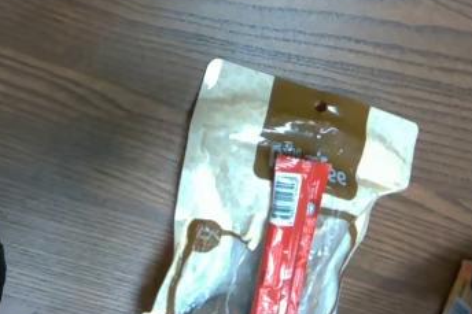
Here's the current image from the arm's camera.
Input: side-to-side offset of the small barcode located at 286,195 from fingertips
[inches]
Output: right 1.3
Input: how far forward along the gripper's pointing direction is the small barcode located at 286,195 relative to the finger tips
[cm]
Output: 14.1
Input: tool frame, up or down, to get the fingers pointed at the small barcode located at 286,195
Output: down
